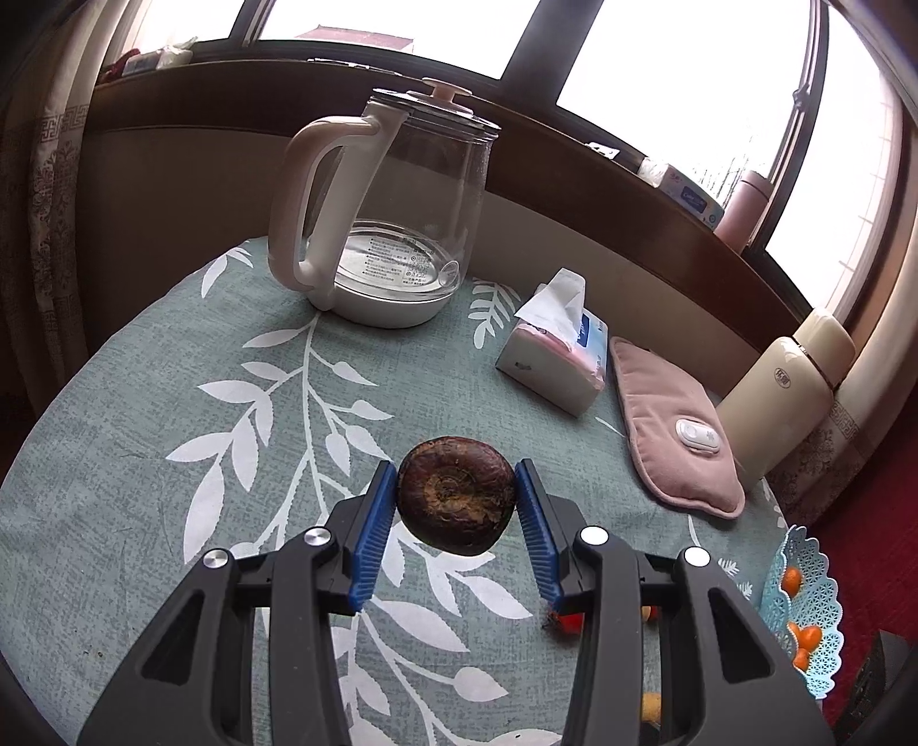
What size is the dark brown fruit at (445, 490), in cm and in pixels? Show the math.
Physical size ≈ 3.9 cm
Edges: (399, 475), (512, 513)
Size in the image = √((512 - 399)² + (513 - 475)²) = 119 px
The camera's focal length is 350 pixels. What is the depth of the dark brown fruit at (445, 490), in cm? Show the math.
Distance = focal length · physical size / size in the image = 350 · 3.9 / 119 = 11.5 cm
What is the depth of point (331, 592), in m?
0.063
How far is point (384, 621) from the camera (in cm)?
13.2
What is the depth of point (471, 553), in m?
0.107
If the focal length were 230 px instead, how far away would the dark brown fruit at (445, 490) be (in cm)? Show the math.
Distance = focal length · physical size / size in the image = 230 · 3.9 / 119 = 7.5 cm
